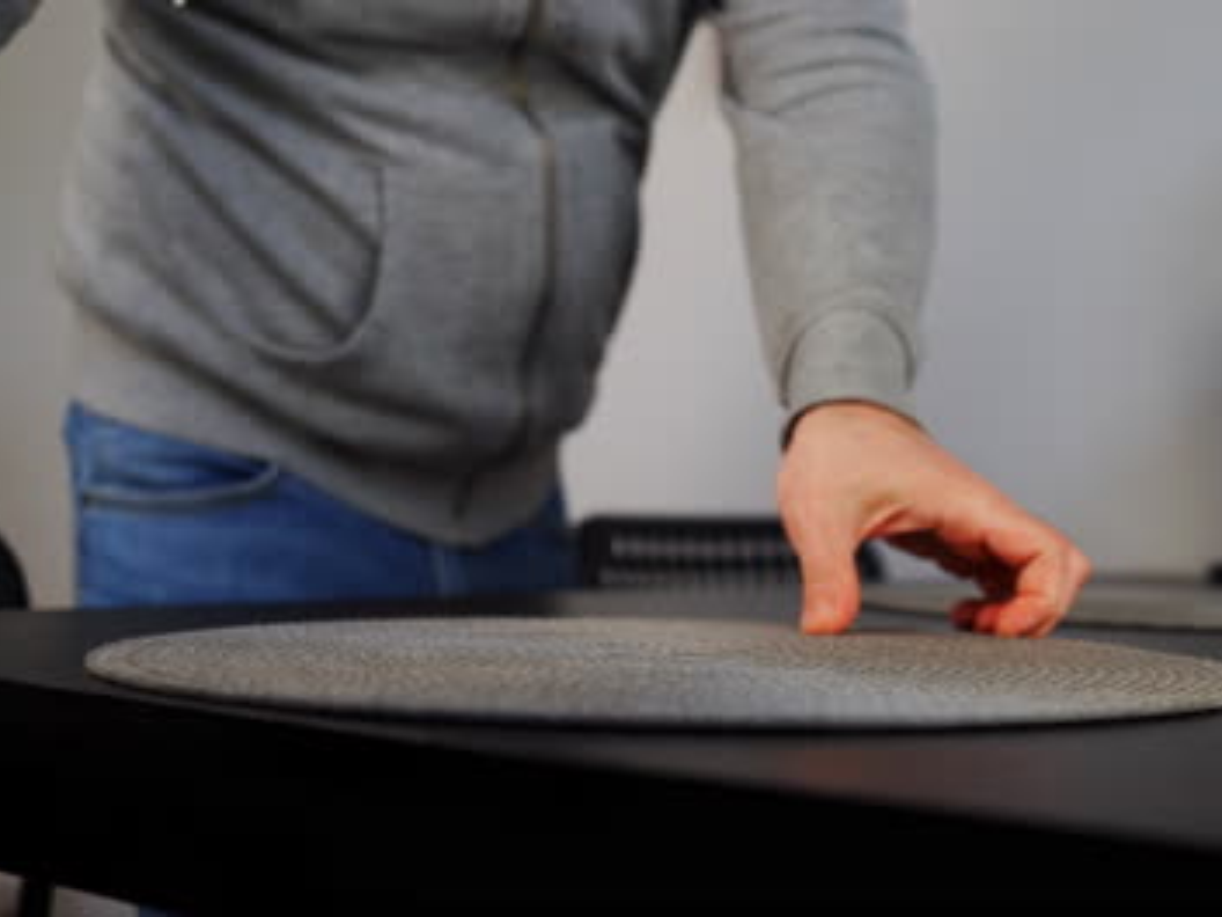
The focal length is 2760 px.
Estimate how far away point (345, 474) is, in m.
2.133
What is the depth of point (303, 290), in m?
2.096
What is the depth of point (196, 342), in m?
2.077
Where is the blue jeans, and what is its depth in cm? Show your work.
Location: (265, 533)
Edges: (74, 505), (574, 578)
Apparent size = √((574 - 74)² + (578 - 505)²) = 505 px
Physical size ≈ 38.0 cm
Depth = focal length × physical size / apparent size = 2760 × 38.0 / 505 = 207.7 cm
